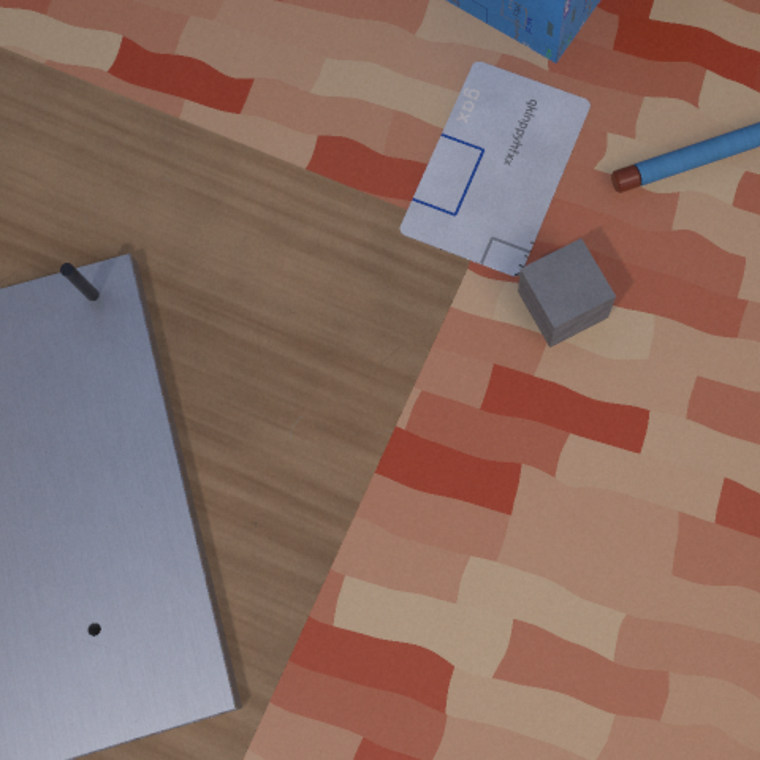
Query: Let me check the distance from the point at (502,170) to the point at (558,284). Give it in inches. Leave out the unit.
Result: 2.7
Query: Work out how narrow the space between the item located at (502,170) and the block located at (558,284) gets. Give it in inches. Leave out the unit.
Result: 0.2
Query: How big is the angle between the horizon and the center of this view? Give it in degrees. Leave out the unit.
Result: 75
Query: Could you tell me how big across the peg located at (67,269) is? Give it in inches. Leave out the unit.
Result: 0.2
